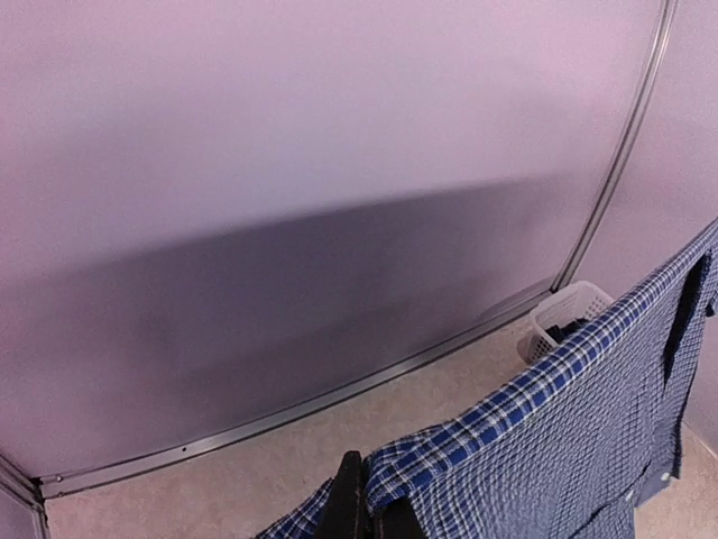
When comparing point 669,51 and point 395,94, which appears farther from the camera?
point 669,51

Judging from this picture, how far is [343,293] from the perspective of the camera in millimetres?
513

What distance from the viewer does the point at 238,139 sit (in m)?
0.32

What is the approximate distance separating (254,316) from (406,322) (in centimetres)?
28.0

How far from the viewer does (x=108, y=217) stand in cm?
28.8

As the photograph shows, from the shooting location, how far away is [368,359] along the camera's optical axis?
65.0cm

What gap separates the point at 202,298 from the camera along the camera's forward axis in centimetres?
39.5

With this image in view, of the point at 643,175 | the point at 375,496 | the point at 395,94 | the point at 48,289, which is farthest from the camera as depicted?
the point at 643,175

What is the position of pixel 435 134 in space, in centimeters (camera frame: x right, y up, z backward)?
(8.7, 15.6, -43.2)

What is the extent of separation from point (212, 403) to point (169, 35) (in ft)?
1.49

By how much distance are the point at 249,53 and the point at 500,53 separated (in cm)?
29.9

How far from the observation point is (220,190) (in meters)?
0.34

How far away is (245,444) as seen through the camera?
0.53 meters

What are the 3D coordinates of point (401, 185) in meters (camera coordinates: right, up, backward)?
(0.048, 0.098, -0.452)

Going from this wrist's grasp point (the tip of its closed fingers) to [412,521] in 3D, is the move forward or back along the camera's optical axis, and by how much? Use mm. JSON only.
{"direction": "back", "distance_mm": 31}

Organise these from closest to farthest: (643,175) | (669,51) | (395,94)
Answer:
1. (395,94)
2. (669,51)
3. (643,175)

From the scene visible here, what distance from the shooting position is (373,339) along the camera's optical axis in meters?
0.62

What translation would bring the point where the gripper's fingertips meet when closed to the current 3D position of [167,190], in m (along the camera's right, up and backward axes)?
(-0.166, 0.119, -0.213)

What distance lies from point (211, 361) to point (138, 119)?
30.0 centimetres

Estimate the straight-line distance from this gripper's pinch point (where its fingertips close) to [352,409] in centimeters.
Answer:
54.3

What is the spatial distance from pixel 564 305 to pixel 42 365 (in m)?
0.91

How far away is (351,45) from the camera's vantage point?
31.5 cm

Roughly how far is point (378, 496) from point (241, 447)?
0.53 meters

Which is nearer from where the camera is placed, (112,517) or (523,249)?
(112,517)

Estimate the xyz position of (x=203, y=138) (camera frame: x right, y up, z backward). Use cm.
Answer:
(-13.0, 10.9, -29.9)

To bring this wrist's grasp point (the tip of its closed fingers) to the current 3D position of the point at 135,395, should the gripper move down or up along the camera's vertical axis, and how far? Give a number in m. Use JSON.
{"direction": "down", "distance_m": 0.104}

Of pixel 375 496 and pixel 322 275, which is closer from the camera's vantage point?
pixel 375 496
